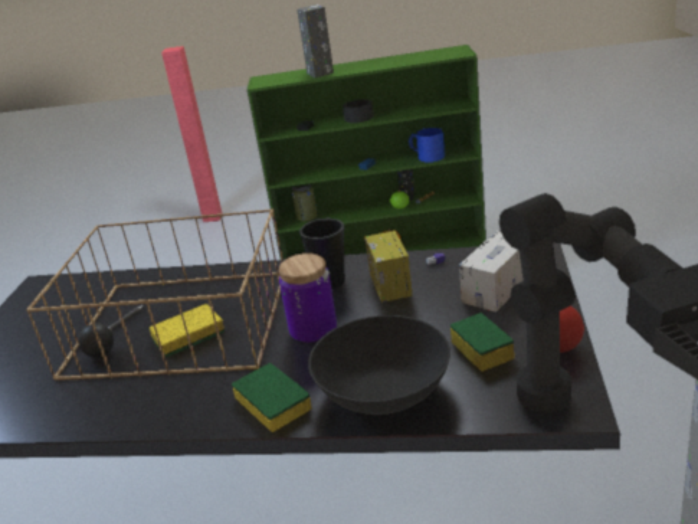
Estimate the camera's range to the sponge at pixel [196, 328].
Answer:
1.206 meters
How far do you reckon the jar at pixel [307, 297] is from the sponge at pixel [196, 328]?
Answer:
0.210 meters
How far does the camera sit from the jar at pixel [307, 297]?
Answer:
1.128 meters
